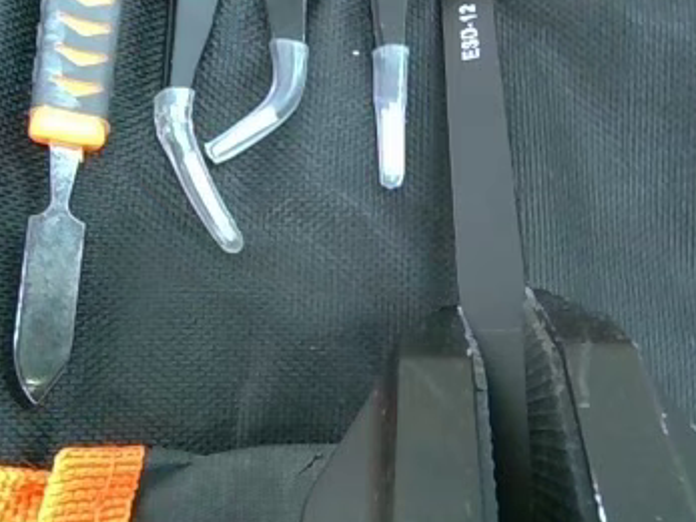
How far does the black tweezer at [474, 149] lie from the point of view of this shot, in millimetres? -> 113 mm
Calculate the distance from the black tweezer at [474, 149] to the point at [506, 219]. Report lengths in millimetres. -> 14 mm
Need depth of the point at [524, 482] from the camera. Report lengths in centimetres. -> 8.3 cm
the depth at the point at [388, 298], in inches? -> 4.5 in
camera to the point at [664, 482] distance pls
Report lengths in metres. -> 0.060 m
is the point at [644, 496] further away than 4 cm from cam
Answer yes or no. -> Yes
